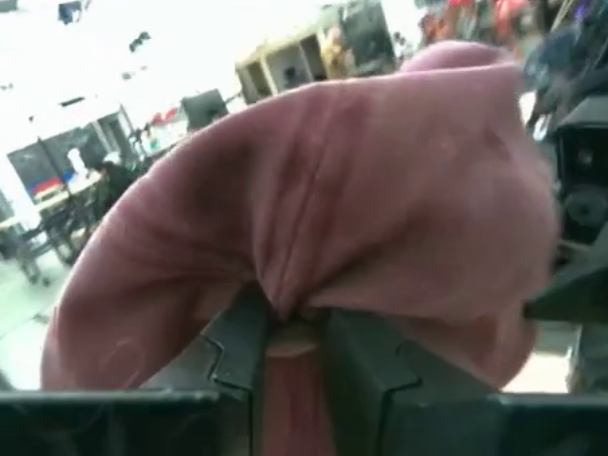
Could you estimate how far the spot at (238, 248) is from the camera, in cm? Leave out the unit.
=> 10.4
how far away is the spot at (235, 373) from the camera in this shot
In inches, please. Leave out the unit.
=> 2.4
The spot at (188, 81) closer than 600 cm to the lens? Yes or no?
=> Yes.
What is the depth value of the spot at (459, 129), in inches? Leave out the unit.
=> 4.2
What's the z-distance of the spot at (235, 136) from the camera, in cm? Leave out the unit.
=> 10.1
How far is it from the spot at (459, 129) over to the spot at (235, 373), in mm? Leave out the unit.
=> 78
